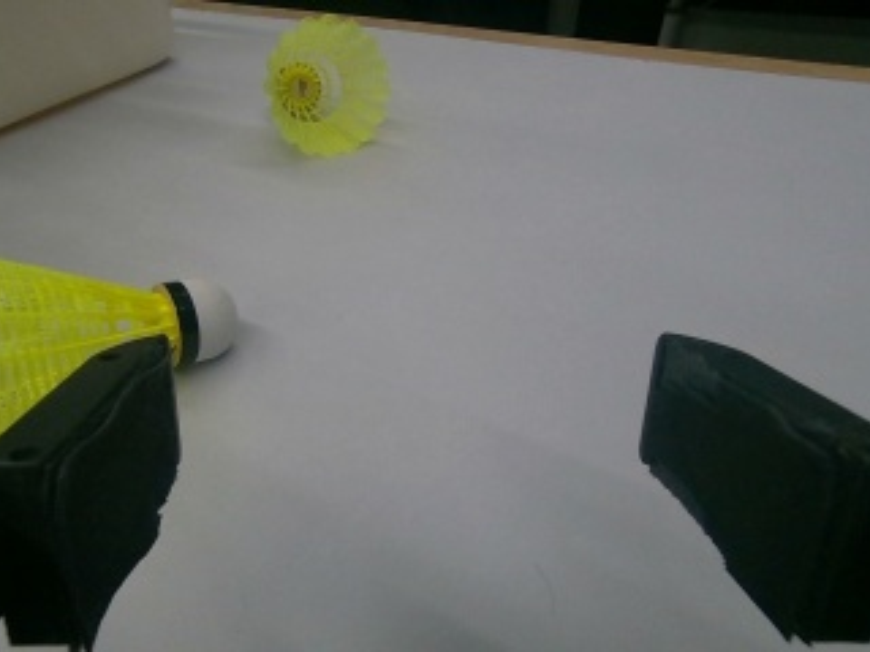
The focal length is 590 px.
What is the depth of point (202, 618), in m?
0.131
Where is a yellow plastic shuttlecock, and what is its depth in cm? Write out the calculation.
Position in the image: (327, 88)
Endpoints: (265, 85), (387, 85)
Size in the image = 387 - 265 = 122 px
Actual size ≈ 6.3 cm
Depth = focal length × actual size / size in the image = 590 × 6.3 / 122 = 30.5 cm
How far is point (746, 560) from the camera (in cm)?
7.5
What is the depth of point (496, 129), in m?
0.320
